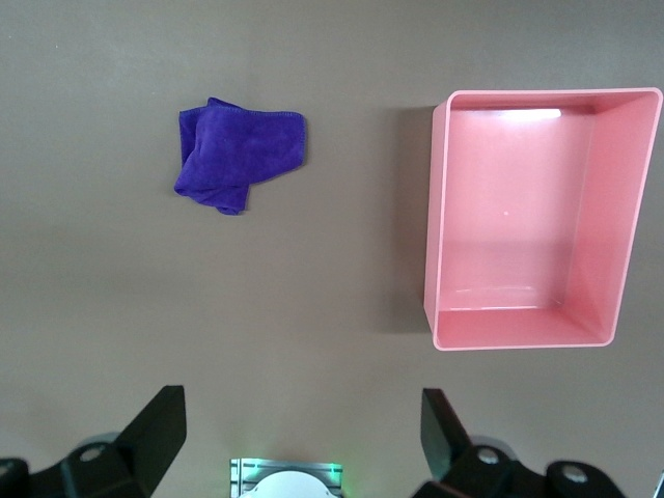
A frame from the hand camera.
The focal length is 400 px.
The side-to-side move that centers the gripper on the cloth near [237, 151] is 112 mm to the left.
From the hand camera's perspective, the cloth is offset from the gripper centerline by 145 mm up.
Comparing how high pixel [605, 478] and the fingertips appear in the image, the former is lower.
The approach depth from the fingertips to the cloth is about 376 mm.
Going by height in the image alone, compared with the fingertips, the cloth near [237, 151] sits higher.
